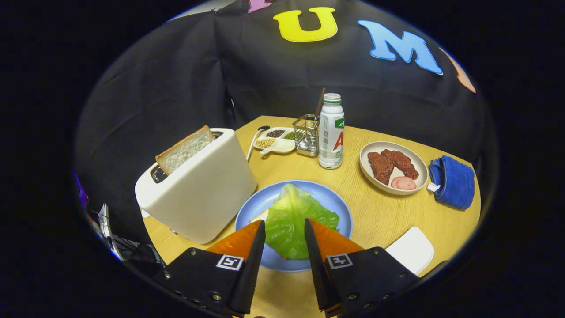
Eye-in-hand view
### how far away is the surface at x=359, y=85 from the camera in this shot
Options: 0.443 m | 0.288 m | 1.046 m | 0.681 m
0.443 m

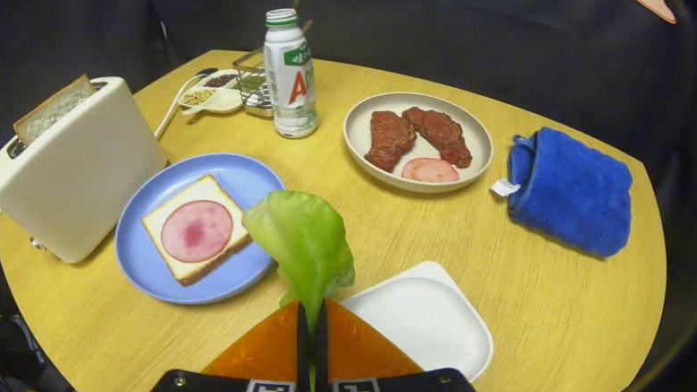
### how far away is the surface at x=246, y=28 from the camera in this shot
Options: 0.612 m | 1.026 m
0.612 m

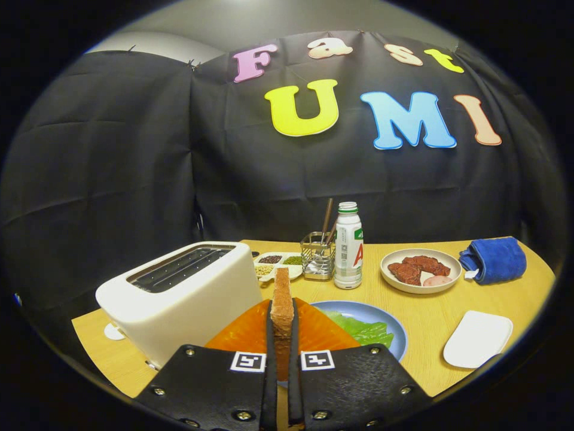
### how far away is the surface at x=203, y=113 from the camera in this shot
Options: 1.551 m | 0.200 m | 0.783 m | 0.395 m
0.783 m

